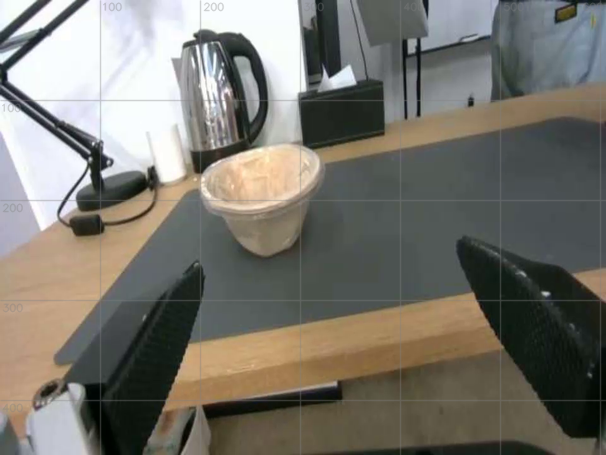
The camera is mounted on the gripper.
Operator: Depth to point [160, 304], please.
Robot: 8.7 centimeters
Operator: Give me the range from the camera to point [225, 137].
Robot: 70.8 centimeters
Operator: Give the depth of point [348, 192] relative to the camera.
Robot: 47.0 centimeters
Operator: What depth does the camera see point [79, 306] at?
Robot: 34.6 centimeters
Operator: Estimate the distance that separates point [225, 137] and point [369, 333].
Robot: 56.9 centimeters
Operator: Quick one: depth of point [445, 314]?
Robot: 23.5 centimeters
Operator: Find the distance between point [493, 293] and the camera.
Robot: 10.2 centimeters
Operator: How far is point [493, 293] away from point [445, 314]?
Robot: 14.4 centimeters
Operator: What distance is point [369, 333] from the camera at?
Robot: 23.4 centimeters
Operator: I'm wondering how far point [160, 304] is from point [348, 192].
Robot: 40.4 centimeters
